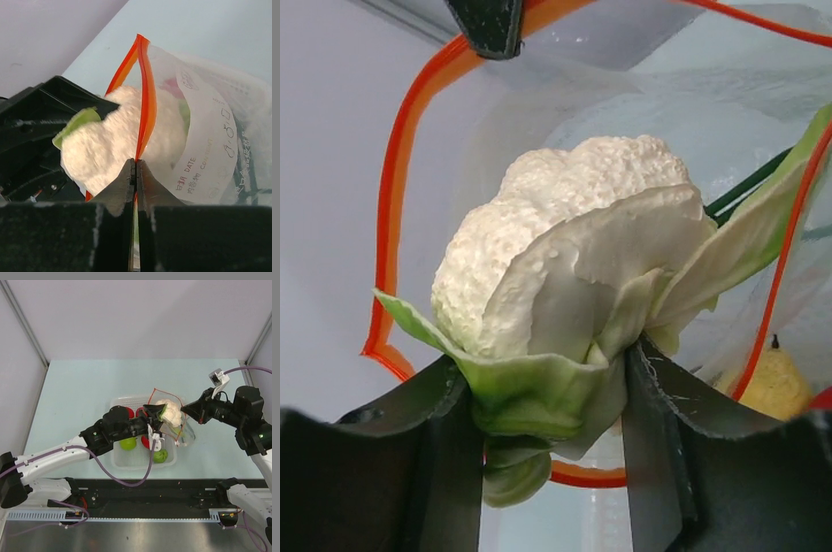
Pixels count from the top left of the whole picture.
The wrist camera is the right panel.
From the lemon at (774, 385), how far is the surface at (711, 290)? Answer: 216 mm
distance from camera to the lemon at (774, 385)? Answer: 298 mm
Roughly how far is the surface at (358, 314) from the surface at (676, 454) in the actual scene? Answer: 658 mm
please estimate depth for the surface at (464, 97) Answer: 806 mm
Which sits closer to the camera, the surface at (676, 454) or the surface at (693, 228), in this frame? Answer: the surface at (676, 454)
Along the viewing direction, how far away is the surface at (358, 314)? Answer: 647 mm
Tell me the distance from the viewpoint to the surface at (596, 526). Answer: 369 mm
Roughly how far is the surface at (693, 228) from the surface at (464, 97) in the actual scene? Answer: 784 mm
